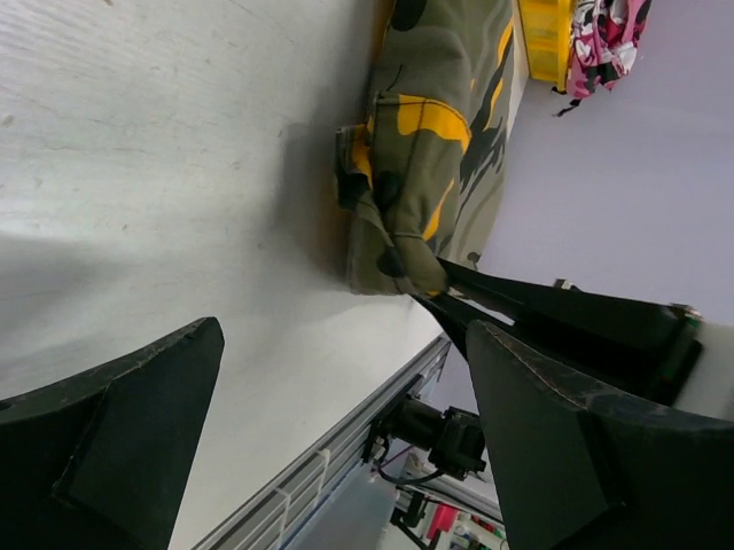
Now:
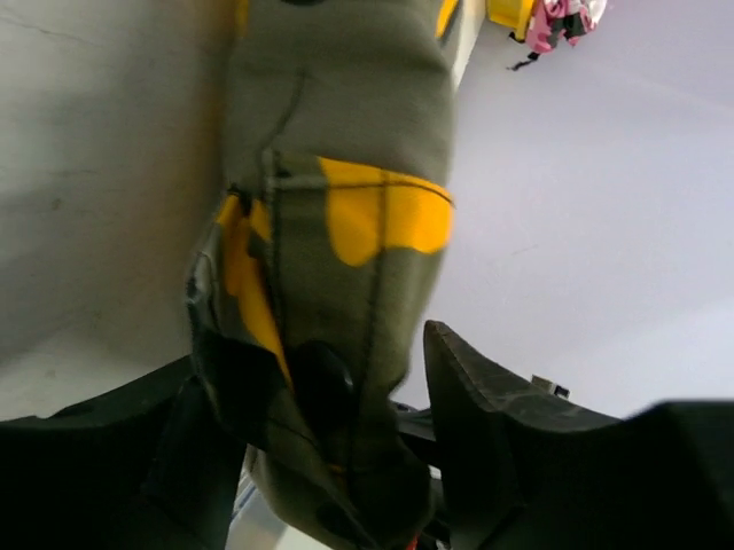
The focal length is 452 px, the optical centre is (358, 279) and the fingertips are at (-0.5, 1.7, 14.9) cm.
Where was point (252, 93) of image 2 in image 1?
[380, 78]
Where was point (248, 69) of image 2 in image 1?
[381, 68]
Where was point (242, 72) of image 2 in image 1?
[378, 70]
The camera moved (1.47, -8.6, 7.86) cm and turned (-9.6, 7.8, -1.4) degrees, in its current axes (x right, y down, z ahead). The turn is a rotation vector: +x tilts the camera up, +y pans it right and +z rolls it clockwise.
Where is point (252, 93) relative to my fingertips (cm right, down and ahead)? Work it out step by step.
In image 1: (380, 78)
Lens distortion: small
Corrected for the turn = (380, 78) rotated by (9.6, -7.8, 1.4) degrees = (324, -22)
Shift in y = -22 − 93 = -115 px
Pixels from centre = -22 − 279 = -301 px
Depth = (focal length × move down − pixels from centre × move ahead) / shift = (452 × (-8.6) − (-301) × 7.86) / (-115) = (-3887.2 − (-2365.86)) / (-115) = -1521.34 / (-115) = 13.2 cm
Right of the camera = (x − centre x) × depth / focal length = (252 − 358) × 13.2 / 452 = -3.1 cm
Down from the camera = (y − centre y) × depth / focal length = (93 − 279) × 13.2 / 452 = -5.4 cm
From the fingertips = (right, down, depth) − fingertips = (-3.1, -5.4, 13.2) − (-0.5, 1.7, 14.9) = (-2.6, -7.1, -1.7) cm
Between the fingers? no
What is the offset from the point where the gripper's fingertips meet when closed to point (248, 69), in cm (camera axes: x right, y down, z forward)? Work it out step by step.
In image 1: (381, 68)
Lens distortion: small
Corrected for the turn = (381, 68) rotated by (9.6, -7.8, 1.4) degrees = (325, -34)
Shift in y = -34 − 69 = -103 px
Pixels from centre = -34 − 279 = -313 px
Depth = (focal length × move down − pixels from centre × move ahead) / shift = (452 × (-8.6) − (-313) × 7.86) / (-103) = (-3887.2 − (-2460.18)) / (-103) = -1427.02 / (-103) = 13.9 cm
Right of the camera = (x − centre x) × depth / focal length = (248 − 358) × 13.9 / 452 = -3.4 cm
Down from the camera = (y − centre y) × depth / focal length = (69 − 279) × 13.9 / 452 = -6.5 cm
From the fingertips = (right, down, depth) − fingertips = (-3.4, -6.5, 13.9) − (-0.5, 1.7, 14.9) = (-2.9, -8.2, -1.0) cm
Between the fingers? no
